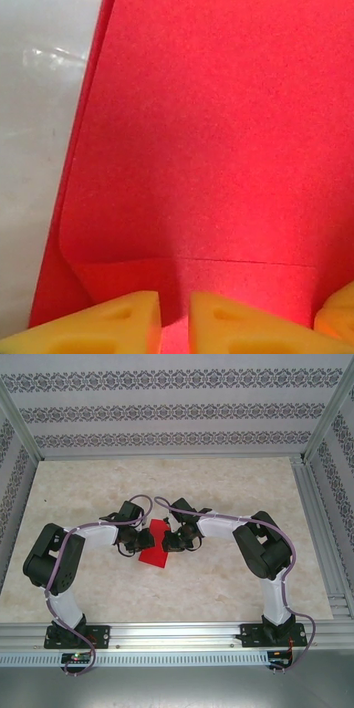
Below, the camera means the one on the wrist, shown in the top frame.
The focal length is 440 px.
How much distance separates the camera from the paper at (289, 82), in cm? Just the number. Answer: 9.5
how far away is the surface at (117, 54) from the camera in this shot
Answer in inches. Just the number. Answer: 2.9
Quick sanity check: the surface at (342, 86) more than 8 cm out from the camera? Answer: yes
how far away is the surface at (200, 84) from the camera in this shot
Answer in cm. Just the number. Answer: 8.5
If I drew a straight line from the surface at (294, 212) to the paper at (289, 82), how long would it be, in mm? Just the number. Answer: 32
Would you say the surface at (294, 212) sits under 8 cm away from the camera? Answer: no
